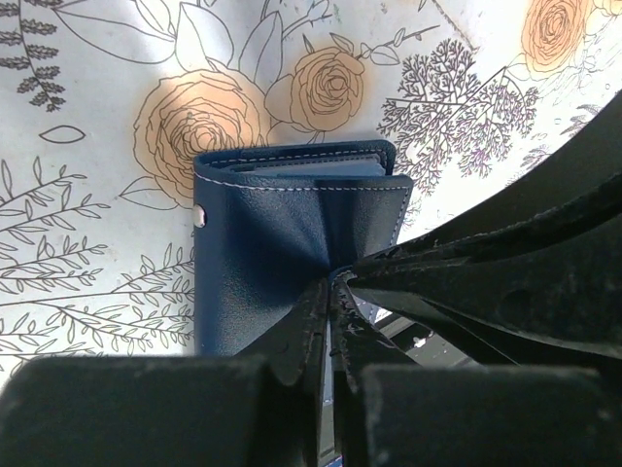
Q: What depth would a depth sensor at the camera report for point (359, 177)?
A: About 137 millimetres
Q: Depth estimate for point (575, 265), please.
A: About 64 millimetres
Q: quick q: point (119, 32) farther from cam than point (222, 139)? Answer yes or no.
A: No
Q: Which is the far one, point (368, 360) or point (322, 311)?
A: Point (322, 311)
